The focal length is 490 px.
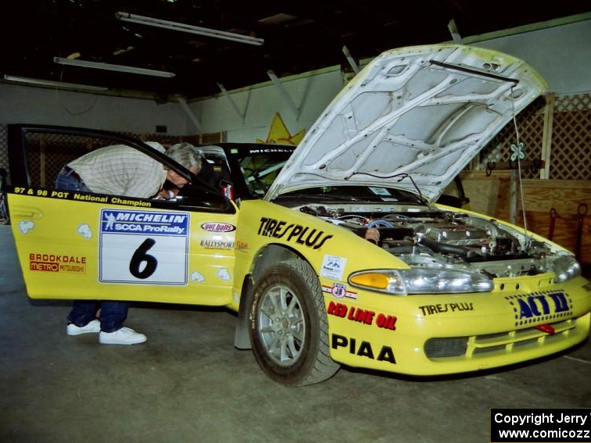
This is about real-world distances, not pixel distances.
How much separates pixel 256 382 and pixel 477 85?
7.18ft

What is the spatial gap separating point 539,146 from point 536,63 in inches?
48.8

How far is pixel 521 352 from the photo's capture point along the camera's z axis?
224 centimetres

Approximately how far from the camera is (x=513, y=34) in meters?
7.33

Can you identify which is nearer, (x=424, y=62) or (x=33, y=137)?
(x=424, y=62)

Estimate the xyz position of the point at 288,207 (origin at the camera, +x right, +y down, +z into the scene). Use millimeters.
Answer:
(-39, -84, 2923)

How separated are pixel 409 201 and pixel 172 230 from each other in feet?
5.61

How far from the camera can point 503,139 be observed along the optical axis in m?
7.97

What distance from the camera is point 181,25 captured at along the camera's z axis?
7.06 metres

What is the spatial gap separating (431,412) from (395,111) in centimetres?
170

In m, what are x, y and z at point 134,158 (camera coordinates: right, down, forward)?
(-0.98, -0.38, 2.99)

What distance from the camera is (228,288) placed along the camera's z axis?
296 cm

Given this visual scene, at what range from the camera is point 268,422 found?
83.7 inches

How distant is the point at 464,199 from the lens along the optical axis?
5.10 meters

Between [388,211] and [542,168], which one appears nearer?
[388,211]

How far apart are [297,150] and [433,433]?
1612mm

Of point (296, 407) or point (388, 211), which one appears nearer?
point (296, 407)

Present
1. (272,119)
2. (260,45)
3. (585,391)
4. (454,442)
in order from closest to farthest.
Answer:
(454,442), (585,391), (260,45), (272,119)

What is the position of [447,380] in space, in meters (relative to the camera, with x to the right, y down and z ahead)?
(0.82, 0.85, 2.62)

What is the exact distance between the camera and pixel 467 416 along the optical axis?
2231 millimetres

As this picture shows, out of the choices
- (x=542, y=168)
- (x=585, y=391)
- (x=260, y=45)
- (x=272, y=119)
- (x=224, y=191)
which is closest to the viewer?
(x=585, y=391)

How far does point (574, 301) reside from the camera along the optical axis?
2.43 m

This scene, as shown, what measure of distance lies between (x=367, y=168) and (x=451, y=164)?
2.47 feet
